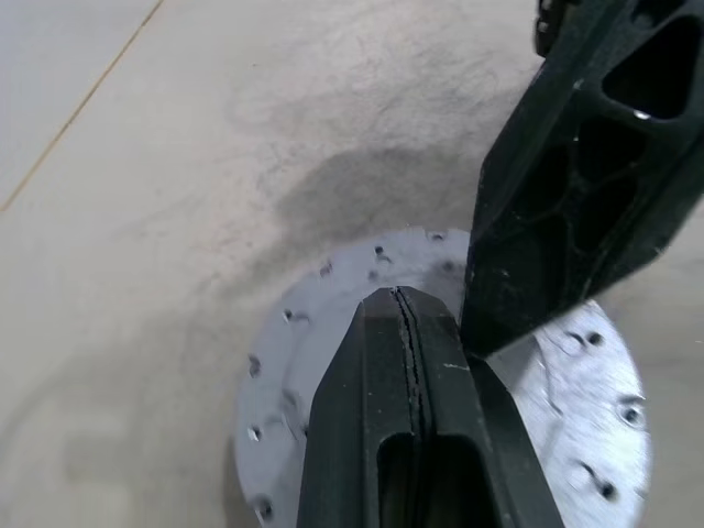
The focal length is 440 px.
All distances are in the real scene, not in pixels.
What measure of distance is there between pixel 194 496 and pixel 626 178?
0.133m

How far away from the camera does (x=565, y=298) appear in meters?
0.062

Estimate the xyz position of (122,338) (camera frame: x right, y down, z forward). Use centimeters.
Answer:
(-8.7, 2.6, 16.2)

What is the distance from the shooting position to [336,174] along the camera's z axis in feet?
0.594

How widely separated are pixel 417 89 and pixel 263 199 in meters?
0.088

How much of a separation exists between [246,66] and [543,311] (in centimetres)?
22.8

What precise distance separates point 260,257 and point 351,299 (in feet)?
0.227

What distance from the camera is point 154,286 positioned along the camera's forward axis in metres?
0.172

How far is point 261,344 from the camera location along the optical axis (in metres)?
0.111

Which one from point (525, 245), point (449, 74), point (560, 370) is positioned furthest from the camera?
point (449, 74)

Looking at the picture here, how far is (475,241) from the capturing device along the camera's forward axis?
67mm

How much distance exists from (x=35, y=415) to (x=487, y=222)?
16.9cm

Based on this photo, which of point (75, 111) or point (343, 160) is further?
point (75, 111)

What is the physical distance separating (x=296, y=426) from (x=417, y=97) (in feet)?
0.513

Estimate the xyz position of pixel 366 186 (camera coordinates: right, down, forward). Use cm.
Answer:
(0.6, -3.3, 17.4)

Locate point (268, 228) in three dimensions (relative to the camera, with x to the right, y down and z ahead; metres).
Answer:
(-0.033, -0.016, 0.173)

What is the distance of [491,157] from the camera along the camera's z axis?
76 millimetres

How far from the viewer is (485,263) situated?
65mm

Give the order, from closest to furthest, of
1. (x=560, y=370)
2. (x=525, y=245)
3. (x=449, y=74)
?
1. (x=525, y=245)
2. (x=560, y=370)
3. (x=449, y=74)

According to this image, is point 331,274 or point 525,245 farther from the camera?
point 331,274

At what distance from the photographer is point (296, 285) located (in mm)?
117

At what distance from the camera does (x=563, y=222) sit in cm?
6.1

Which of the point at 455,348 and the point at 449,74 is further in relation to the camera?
the point at 449,74
